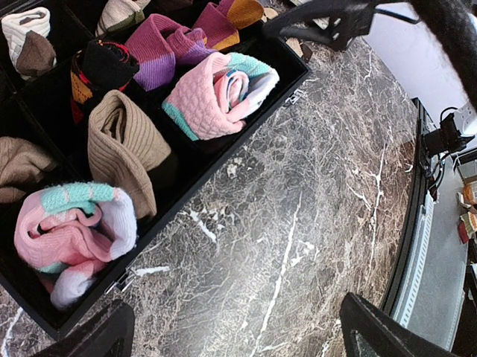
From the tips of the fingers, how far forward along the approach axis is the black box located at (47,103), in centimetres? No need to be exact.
13 centimetres.
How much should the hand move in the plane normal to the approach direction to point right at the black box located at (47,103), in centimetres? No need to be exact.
17 centimetres left, then 8 centimetres up.
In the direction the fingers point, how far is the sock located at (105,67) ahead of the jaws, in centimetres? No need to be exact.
10 centimetres.
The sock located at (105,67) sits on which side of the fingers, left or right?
Left.
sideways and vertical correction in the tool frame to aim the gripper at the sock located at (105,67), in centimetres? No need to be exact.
9 centimetres left, then 10 centimetres up.
